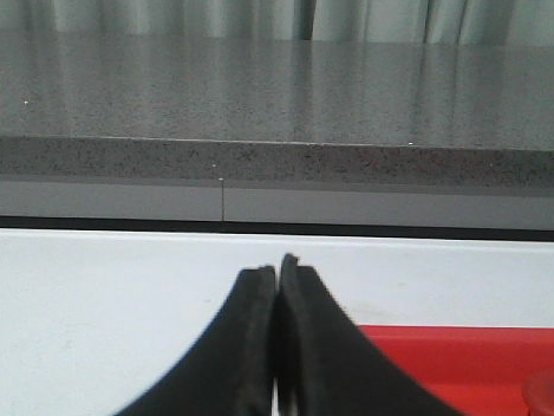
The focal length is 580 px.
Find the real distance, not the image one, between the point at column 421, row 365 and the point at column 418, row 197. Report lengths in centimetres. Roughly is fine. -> Roughly 21 centimeters
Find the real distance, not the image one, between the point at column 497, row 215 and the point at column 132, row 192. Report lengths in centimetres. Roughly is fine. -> Roughly 36 centimeters
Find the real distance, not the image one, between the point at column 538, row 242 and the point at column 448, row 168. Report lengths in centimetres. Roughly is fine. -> Roughly 12 centimeters
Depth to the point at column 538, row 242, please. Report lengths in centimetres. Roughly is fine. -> Roughly 57 centimeters
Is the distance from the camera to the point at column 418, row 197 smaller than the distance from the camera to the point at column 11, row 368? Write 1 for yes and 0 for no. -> 0
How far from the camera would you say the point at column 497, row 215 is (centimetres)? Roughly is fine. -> Roughly 57 centimeters
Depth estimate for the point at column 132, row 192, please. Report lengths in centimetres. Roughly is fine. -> Roughly 56 centimeters
